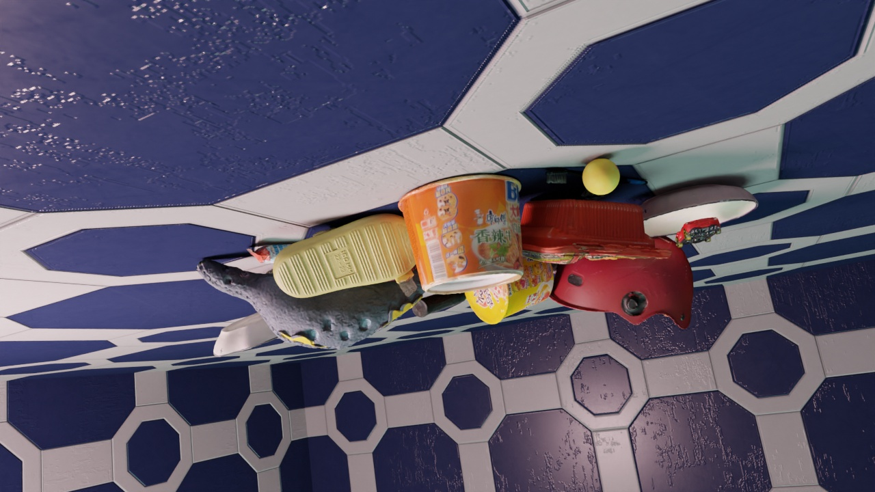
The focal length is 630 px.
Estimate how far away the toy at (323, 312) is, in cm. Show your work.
Opposite edges: (198, 272), (423, 291)
Actual size ≈ 32.4 cm
Apparent size = √((423 - 198)² + (291 - 272)²) = 226 px
Distance from the camera = focal length · actual size / apparent size = 630 · 32.4 / 226 = 90.3 cm
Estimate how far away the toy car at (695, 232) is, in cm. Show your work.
Opposite edges: (675, 237), (720, 226)
Actual size ≈ 6.8 cm
Apparent size = √((720 - 675)² + (237 - 226)²) = 46 px
Distance from the camera = focal length · actual size / apparent size = 630 · 6.8 / 46 = 93.1 cm
